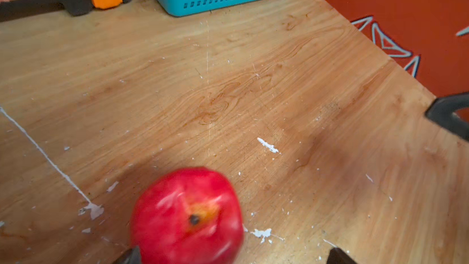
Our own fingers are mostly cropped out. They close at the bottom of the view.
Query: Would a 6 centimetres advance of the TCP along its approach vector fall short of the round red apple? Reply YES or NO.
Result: NO
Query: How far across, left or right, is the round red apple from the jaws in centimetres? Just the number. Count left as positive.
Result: 3.1
